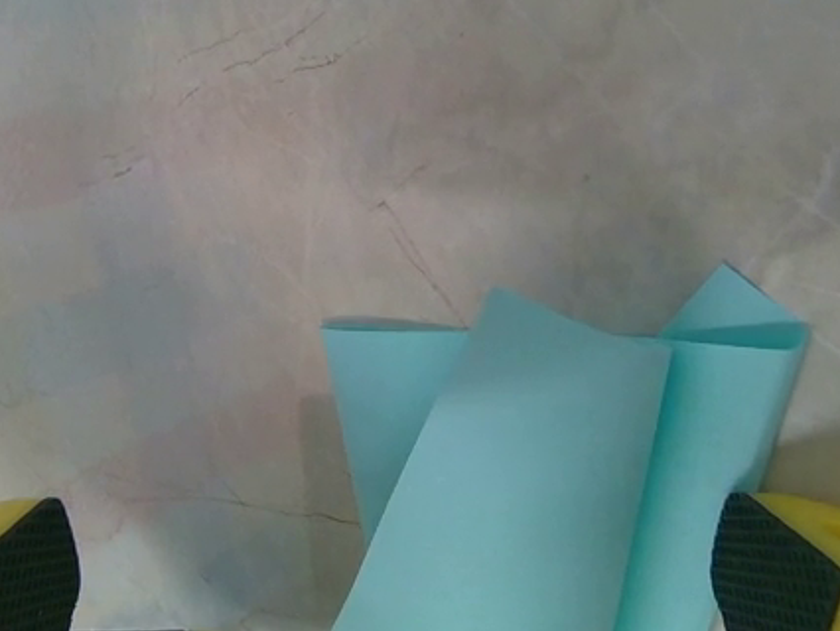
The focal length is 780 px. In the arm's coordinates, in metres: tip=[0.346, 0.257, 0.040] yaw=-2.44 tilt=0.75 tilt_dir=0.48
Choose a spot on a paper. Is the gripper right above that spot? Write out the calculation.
Paper: pixel (480, 606)
Where the gripper would land: (451, 492)
Offset right in the picture ~ 0.006 m
Offset up in the picture ~ -0.015 m
Picture right, in the arm's axes = (cos(yaw), sin(yaw)) = (cos(-2.44), sin(-2.44)) = (-0.764, -0.645)
Picture up, in the arm's axes = (-sin(yaw), cos(yaw)) = (0.645, -0.764)
Move = offset right * picture right + offset up * picture up = 0.006 * (-0.764, -0.645) + (-0.015) * (0.645, -0.764) = (-0.014, 0.008) m
New position = tip + move = (0.346, 0.257) + (-0.014, 0.008) = (0.332, 0.265) m
Length of the move = sqrt((-0.014)**2 + 0.008**2) = 0.016 m
Lined up (within 0.02 m)? 0.016 < 0.02, so yes
